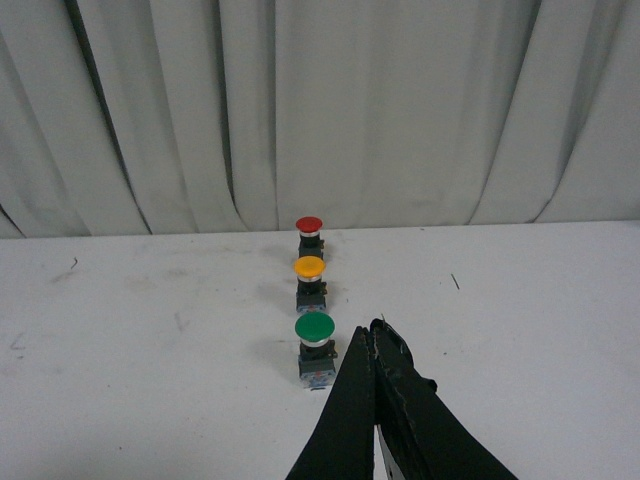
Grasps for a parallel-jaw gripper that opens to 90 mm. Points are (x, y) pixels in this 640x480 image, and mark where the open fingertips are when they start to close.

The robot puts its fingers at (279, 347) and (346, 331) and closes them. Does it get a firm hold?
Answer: Yes

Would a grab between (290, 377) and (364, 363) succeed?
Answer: No

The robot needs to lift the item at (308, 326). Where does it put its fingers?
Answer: [[286, 348], [345, 345]]

